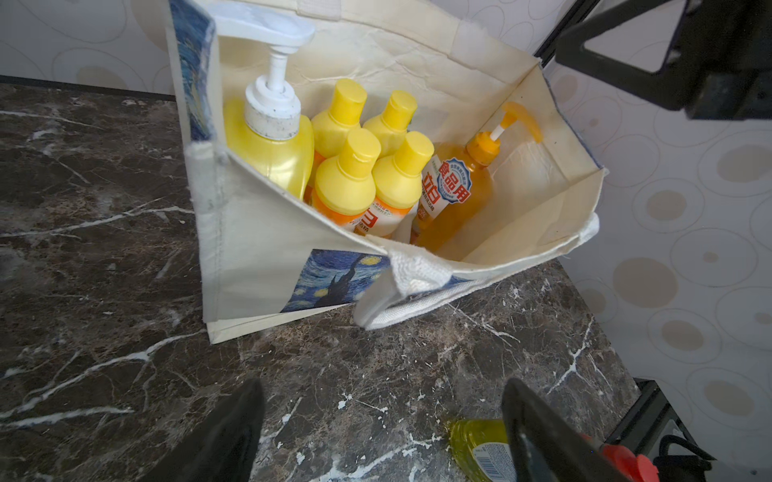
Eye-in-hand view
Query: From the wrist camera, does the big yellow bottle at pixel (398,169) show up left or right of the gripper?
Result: right
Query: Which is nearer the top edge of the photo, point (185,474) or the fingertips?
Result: the fingertips
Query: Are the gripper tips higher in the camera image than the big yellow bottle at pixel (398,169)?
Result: no
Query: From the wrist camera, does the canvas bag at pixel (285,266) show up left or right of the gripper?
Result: left
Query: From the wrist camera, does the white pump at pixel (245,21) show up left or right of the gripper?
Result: left
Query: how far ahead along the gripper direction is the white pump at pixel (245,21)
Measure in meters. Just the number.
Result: 0.10
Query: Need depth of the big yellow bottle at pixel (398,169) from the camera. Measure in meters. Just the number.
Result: 0.24
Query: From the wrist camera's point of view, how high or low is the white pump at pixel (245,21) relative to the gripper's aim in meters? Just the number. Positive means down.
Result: -0.12
